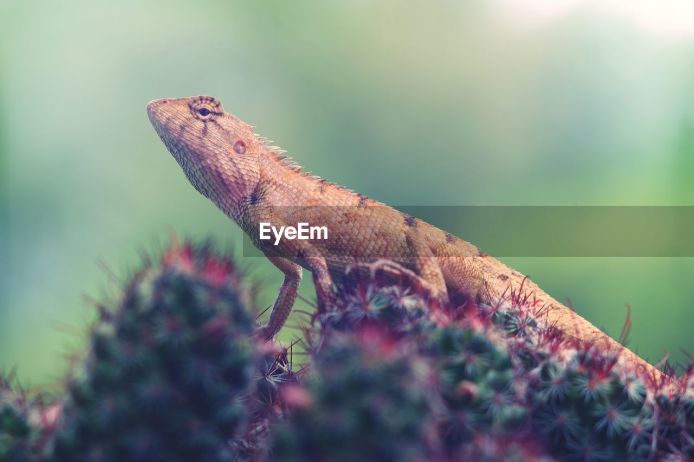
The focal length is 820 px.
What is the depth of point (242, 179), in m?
0.238
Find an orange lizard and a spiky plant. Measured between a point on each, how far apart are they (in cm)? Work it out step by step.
Orange lizard: pixel (345, 218), depth: about 23.1 cm
Spiky plant: pixel (165, 366), depth: about 15.7 cm
Difference in the image plane: about 4.5 cm
Depth difference = 23.1 - 15.7 = 7.4 cm
Total distance = sqrt(difference in the image plane^2 + depth difference^2) = sqrt(4.5^2 + 7.4^2) = 8.7 cm
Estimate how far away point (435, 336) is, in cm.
17.6
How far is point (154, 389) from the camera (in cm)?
15.4
